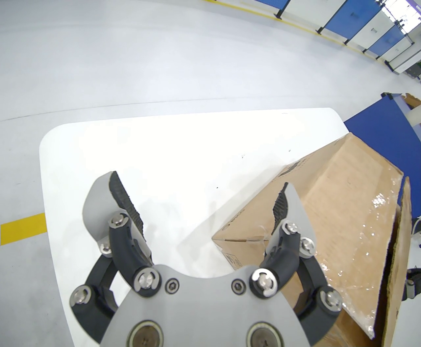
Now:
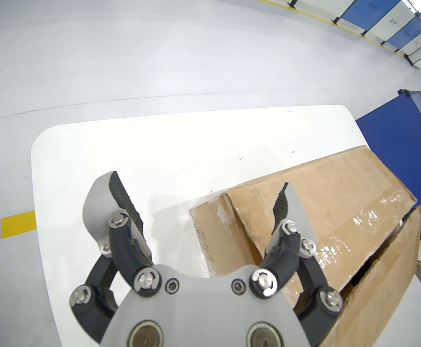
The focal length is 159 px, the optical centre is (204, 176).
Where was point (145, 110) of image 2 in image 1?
[141, 115]
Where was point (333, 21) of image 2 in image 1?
[317, 31]
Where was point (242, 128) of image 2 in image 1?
[242, 129]
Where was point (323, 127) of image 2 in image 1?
[315, 128]
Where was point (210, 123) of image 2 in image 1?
[213, 124]
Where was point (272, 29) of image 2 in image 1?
[260, 39]
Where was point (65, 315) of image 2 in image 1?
hidden
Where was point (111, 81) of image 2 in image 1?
[105, 87]
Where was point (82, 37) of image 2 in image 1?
[76, 44]
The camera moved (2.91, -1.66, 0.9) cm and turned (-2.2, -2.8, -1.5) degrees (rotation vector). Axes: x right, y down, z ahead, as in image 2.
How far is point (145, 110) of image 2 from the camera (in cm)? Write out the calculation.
Same point in image 1: (141, 115)
Lens distortion: small
Without the rotation = (141, 115) rotated by (2.2, 2.8, 1.5) degrees = (151, 108)
Parallax in x = 151 − 145 = 6 px, too small to triangulate
Estimated depth ≈ 108.6 cm
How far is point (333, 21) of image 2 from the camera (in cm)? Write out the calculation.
Same point in image 1: (317, 31)
Lens distortion: too large to triangulate
Estimated depth ≈ 294.8 cm
